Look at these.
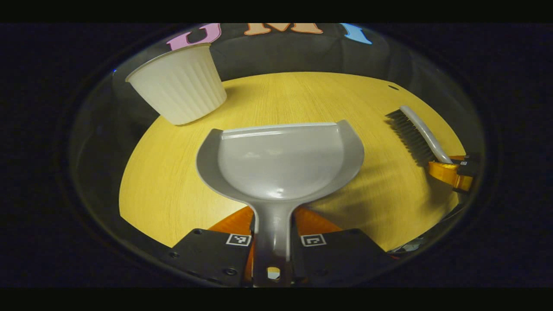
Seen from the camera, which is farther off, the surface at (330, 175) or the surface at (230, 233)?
the surface at (330, 175)
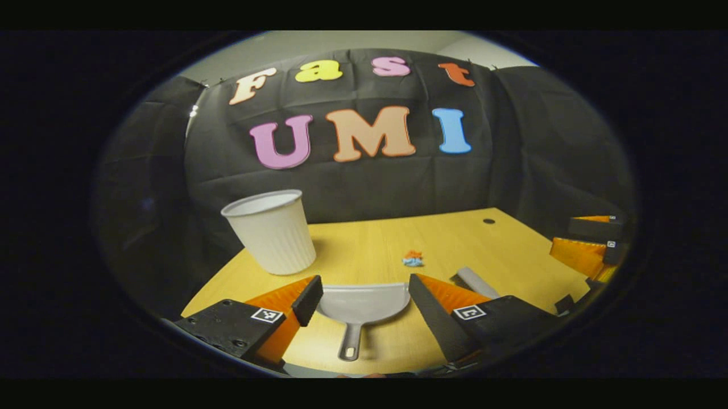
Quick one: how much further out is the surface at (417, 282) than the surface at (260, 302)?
approx. 4.3cm
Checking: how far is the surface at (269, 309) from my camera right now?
approx. 7.3cm
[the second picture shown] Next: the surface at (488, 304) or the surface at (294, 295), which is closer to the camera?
the surface at (488, 304)
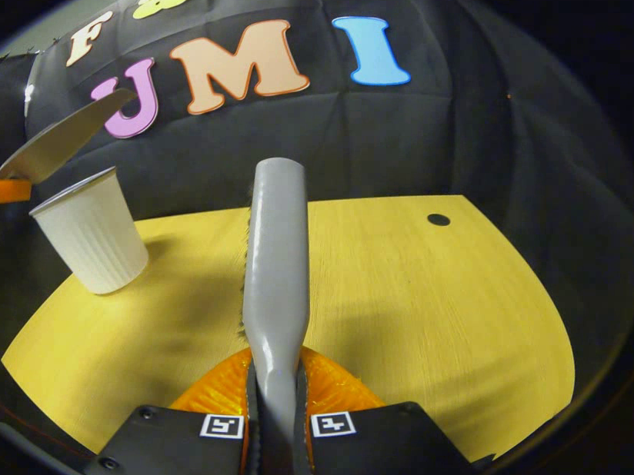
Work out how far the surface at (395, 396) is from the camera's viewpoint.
approx. 16.9cm
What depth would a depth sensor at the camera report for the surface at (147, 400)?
approx. 15.3cm
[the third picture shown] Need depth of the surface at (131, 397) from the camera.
approx. 15.1cm
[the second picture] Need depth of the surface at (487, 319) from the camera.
approx. 5.2cm
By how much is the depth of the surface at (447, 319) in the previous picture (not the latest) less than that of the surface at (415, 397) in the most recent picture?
9.9cm
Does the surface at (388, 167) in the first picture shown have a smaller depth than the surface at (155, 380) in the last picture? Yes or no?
yes
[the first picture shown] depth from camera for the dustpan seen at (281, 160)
approx. 16.6cm
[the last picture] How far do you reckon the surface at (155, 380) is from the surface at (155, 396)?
approx. 2.3cm
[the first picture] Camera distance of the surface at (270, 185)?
approx. 14.8cm
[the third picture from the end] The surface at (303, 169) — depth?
approx. 15.6cm
